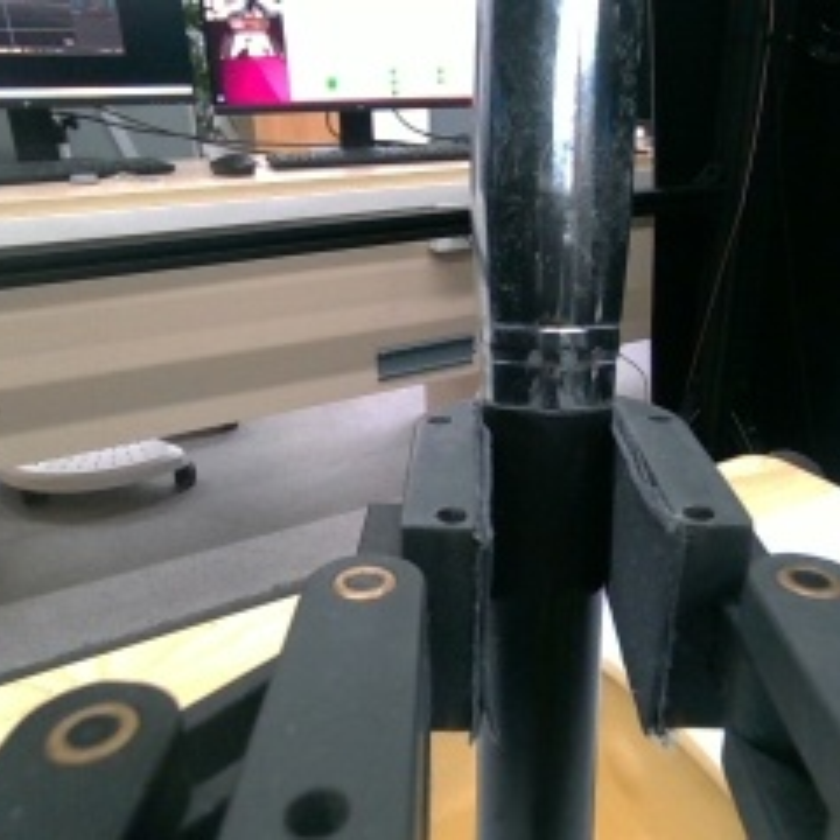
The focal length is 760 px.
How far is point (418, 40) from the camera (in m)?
1.582
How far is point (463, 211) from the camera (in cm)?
110.3
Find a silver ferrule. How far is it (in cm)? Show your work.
Location: (554, 43)
Edges: (475, 200), (629, 206)
Size in the image = √((629 - 475)² + (206 - 200)²) = 154 px
Physical size ≈ 1.9 cm
Distance = focal length × physical size / size in the image = 760 × 1.9 / 154 = 9.4 cm
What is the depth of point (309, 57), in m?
1.541
